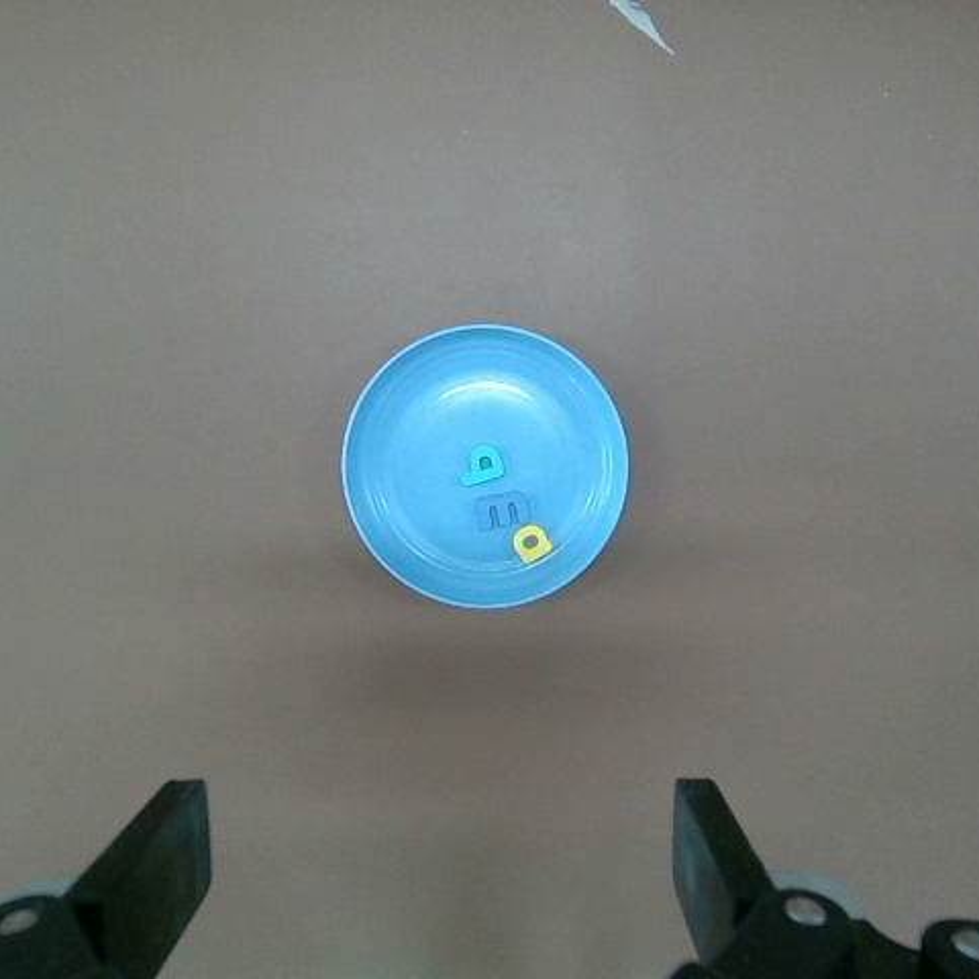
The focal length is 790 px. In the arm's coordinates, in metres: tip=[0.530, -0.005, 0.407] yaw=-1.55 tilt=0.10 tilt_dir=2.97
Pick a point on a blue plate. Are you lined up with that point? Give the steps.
Blue plate: pixel (484, 447)
Spot straight below the gripper: (490, 480)
Error right in the image ≈ -0.005 m
Error up in the image ≈ 0.023 m
Image right, in the arm's axes = (cos(yaw), sin(yaw)) = (cos(-1.55), sin(-1.55)) = (0.021, -1.000)
Image up, in the arm's axes = (-sin(yaw), cos(yaw)) = (1.000, 0.021)
Move = error right × image right + error up × image up = -0.005 × (0.021, -1.000) + 0.023 × (1.000, 0.021) = (0.023, 0.005) m
Target = tip + move = (0.530, -0.005) + (0.023, 0.005) = (0.553, 0.000) m
Length of the move = √(0.023² + 0.005²) = 0.024 m
Lined up (within 0.02 m)? 0.024 ≥ 0.02, so no
